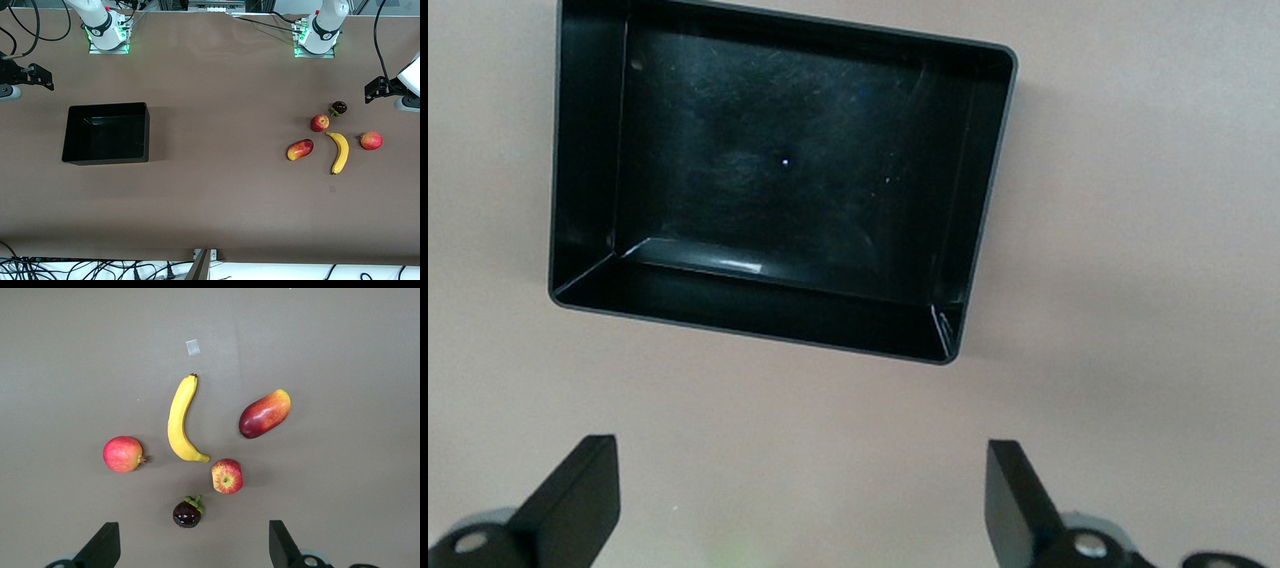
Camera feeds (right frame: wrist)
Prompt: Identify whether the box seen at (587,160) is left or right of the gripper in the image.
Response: left

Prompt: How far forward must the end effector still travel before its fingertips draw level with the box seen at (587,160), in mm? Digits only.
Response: 352

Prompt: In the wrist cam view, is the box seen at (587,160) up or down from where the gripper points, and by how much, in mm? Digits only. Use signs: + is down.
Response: -73

